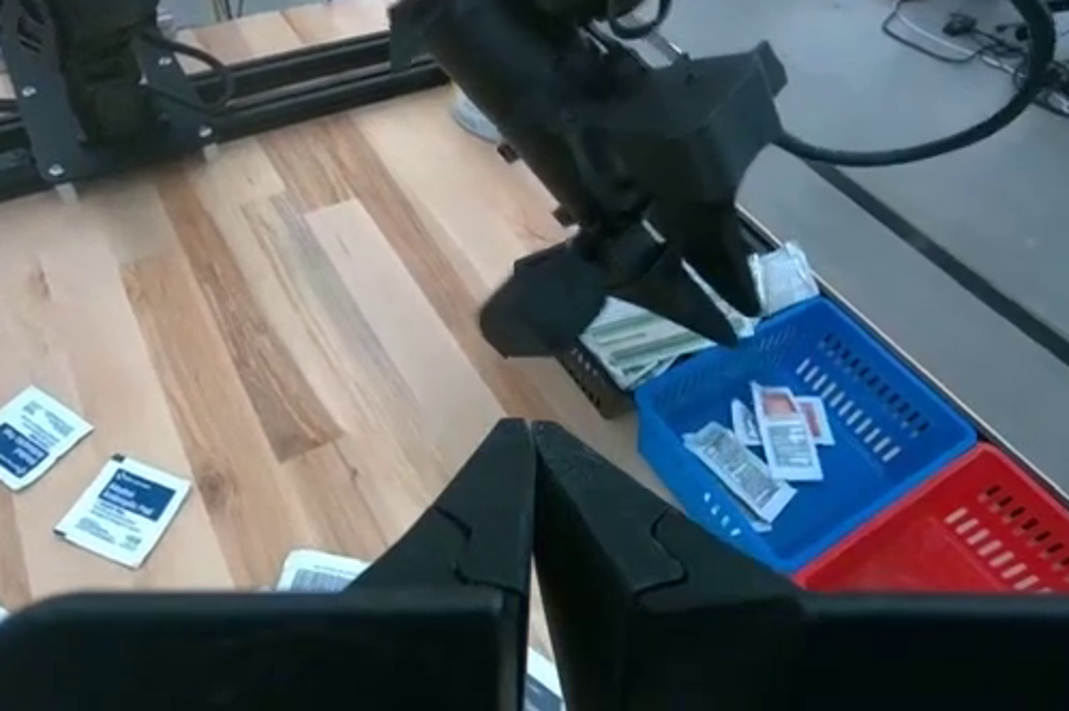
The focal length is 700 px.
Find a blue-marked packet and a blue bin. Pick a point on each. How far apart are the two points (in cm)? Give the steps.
Blue-marked packet: pixel (116, 519), depth ~ 36.0 cm
Blue bin: pixel (812, 354), depth ~ 43.2 cm
Gap in the image plane ~ 40.6 cm
Depth gap = 43.2 - 36.0 = 7.2 cm
Distance = sqrt(gap in the image plane**2 + depth gap**2) = sqrt(40.6**2 + 7.2**2) = 41.2 cm
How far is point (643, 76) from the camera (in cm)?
28.7
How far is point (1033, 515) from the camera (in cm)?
35.3
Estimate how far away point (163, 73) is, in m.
0.549
